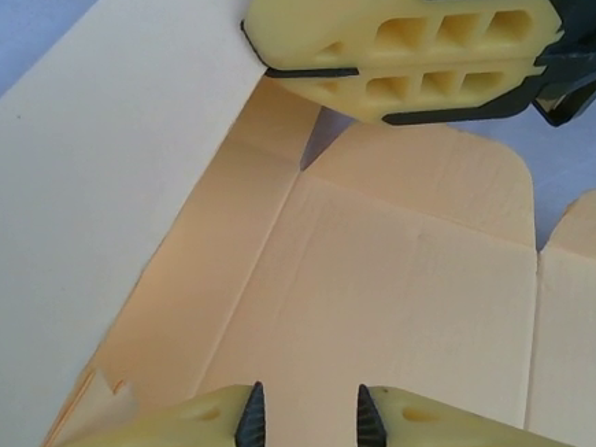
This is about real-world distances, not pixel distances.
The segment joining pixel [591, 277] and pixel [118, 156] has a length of 194 mm.
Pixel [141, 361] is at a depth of 173 mm.
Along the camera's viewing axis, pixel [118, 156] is 94 mm out.
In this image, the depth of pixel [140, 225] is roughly 88 mm.
